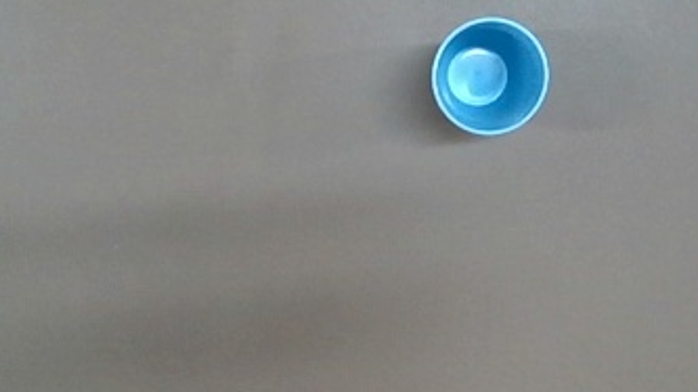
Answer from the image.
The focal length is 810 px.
Query: Teleop here, how wide is the small light blue cup @ (493, 70) so I can set the jaws (cm)? Leave out the unit.
Result: 8.6
